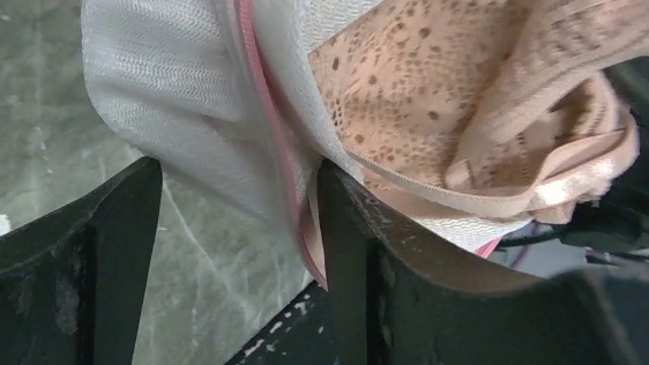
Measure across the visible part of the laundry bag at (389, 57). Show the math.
Actual size ≈ 12.7 cm
Opposite edges: (83, 57), (634, 57)
Size in pixels = 634 − 83 = 551 px
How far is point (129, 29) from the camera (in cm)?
11.4
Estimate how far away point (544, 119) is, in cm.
13.1
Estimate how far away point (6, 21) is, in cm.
19.6
